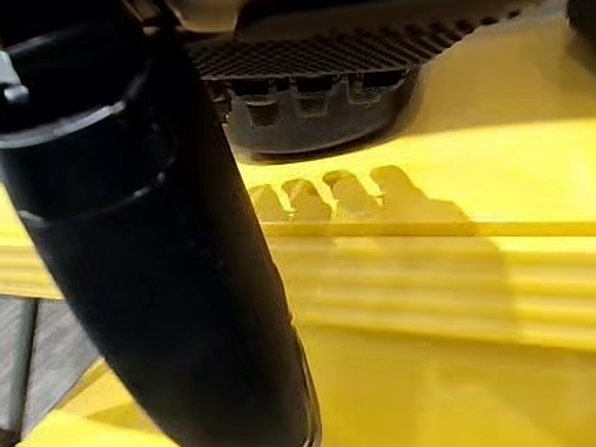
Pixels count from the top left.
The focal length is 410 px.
Estimate depth: the spot at 501,315. Tell me briefly.
Answer: Depth: 16.7 cm.
In this picture, how far from the camera is the spot at 198,240? Tell me briefly.
Answer: Roughly 6.4 cm.
How much is the distance from the spot at 183,308 to the spot at 430,233? Tell me briefly.
Answer: 13.0 cm
